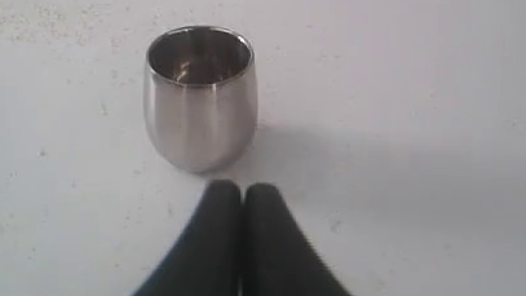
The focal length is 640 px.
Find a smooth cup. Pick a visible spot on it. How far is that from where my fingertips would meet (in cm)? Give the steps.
Where the fingertips would meet: pixel (239, 227), depth ≈ 12.0 cm
Smooth cup: pixel (199, 97), depth ≈ 38.6 cm
Ahead = object depth − fingertip depth = 38.6 − 12.0 = 26.6 cm
Right of the fingertips ≈ -2.6 cm
Down from the fingertips ≈ -0.8 cm
Distance = √(ahead² + right² + down²) = √(26.6² + (-2.6)² + (-0.8)²) = 26.7 cm
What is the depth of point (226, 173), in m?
0.426
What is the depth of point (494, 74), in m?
0.516
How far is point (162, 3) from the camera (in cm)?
61.3
